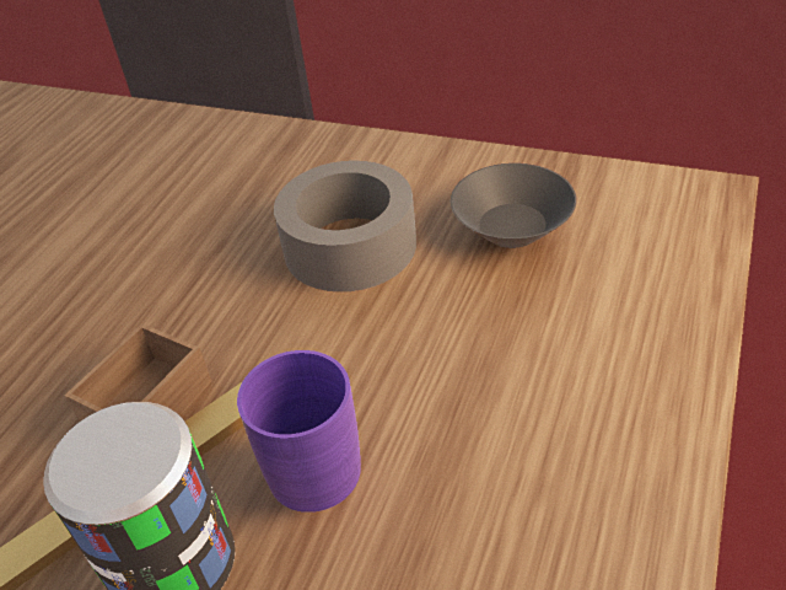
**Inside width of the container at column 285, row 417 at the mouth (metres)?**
0.061 metres

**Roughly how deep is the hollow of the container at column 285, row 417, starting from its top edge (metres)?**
0.072 metres

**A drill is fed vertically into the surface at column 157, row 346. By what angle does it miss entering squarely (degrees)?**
90 degrees

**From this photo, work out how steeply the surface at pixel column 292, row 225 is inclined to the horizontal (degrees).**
0 degrees

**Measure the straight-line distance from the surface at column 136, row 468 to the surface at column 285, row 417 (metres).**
0.136 metres

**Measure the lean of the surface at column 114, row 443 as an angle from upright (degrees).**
90 degrees

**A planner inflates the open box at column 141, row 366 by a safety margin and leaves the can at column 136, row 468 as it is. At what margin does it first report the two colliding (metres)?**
0.051 metres

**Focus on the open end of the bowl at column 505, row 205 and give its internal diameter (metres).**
0.097 metres

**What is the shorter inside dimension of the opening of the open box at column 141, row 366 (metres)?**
0.048 metres

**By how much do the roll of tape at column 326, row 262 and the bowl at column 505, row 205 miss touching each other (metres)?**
0.030 metres

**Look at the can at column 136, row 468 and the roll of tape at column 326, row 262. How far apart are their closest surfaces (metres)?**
0.206 metres

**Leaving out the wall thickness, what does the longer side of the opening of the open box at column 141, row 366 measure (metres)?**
0.068 metres

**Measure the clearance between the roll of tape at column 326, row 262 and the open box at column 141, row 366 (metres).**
0.114 metres

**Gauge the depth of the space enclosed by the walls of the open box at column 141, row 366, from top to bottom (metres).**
0.032 metres

